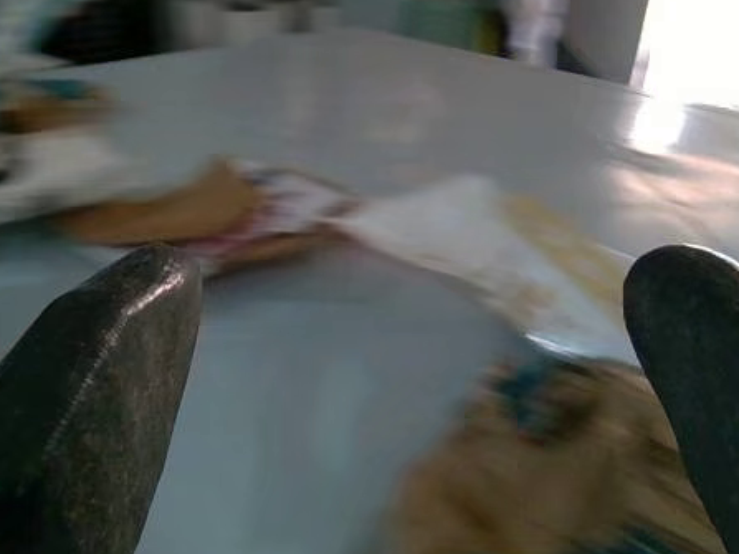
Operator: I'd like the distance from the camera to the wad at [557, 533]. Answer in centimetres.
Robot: 16.2
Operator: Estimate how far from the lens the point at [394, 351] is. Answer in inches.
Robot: 10.4
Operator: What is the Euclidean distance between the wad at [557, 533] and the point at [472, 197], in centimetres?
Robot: 17.4
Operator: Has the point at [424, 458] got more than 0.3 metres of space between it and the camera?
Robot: no
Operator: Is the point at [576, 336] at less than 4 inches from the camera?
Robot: no
